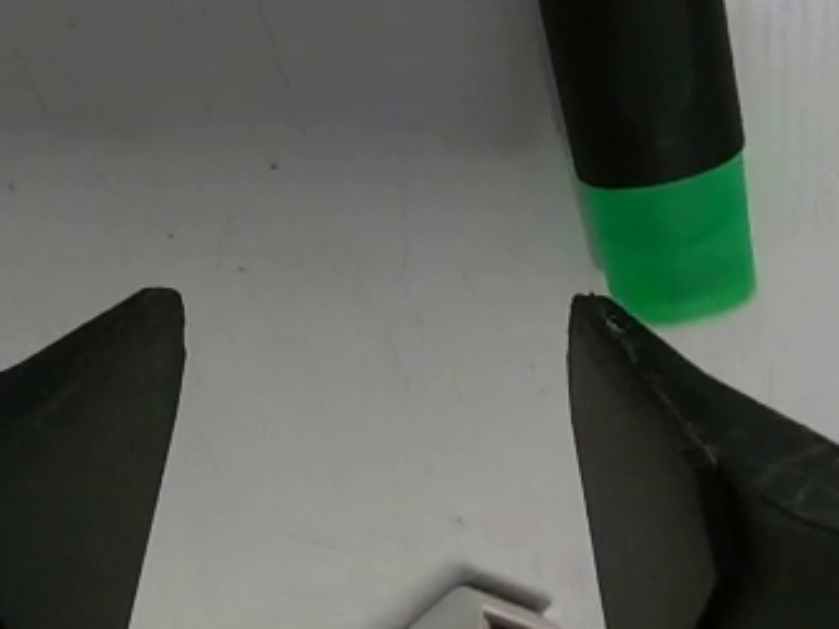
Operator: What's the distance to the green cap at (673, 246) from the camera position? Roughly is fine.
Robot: 166 mm
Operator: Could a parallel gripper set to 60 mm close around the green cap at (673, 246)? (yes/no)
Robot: yes
